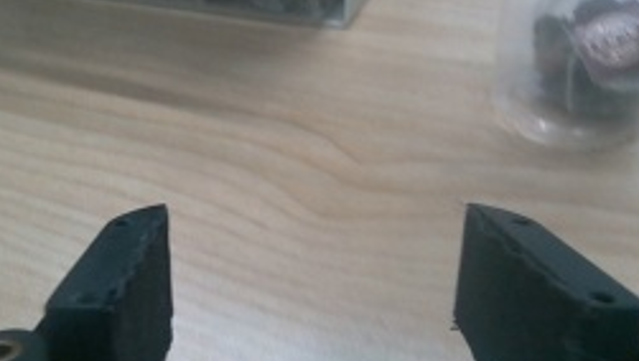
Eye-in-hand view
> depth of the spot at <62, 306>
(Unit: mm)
65 mm
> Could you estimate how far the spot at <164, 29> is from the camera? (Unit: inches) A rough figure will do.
10 in
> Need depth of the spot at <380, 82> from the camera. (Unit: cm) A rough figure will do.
21 cm
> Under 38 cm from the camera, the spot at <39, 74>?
yep
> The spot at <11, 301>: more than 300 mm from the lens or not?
nope
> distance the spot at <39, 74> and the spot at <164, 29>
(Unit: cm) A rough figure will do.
6 cm
